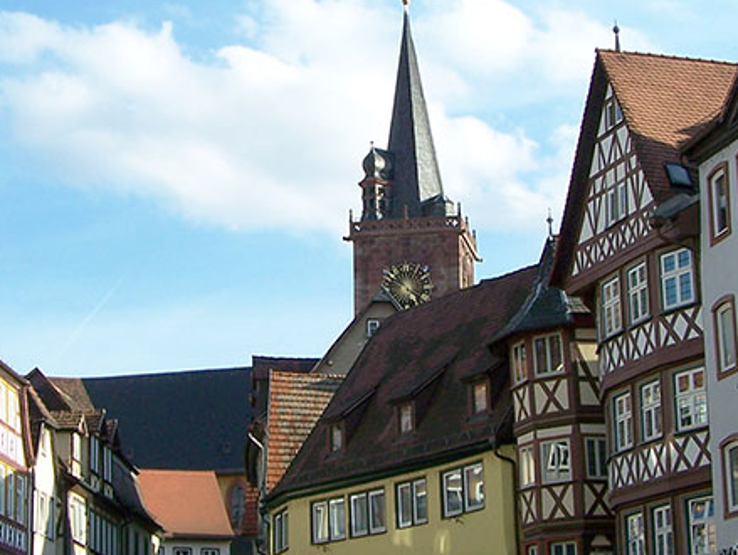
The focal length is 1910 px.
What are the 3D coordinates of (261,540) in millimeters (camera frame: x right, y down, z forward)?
(-4146, 10140, 73652)

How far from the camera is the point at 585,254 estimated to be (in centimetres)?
4311

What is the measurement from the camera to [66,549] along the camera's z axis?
6714cm

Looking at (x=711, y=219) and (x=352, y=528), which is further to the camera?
(x=352, y=528)

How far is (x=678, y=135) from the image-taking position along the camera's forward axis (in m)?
40.4

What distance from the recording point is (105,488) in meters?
76.0

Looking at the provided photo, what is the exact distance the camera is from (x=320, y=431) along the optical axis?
5830cm

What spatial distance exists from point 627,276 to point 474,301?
16247mm

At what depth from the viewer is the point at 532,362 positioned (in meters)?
45.3

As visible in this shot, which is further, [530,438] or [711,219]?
[530,438]

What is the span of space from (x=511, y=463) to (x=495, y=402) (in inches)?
90.4

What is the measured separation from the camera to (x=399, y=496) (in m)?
52.4

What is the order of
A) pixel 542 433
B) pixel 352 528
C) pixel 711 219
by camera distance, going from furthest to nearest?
pixel 352 528
pixel 542 433
pixel 711 219

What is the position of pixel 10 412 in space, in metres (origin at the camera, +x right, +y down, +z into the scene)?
(-10.74, 4.06, 57.34)

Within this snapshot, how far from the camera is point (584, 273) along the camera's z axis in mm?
42886

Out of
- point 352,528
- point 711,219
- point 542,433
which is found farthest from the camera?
point 352,528

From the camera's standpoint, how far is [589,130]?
42676 mm

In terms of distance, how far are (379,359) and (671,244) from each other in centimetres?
2169

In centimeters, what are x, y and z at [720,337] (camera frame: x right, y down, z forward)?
(675, 115, 3676)

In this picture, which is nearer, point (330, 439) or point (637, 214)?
point (637, 214)

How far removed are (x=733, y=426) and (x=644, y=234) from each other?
532cm

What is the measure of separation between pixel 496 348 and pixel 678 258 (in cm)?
958

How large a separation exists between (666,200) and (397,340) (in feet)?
70.7
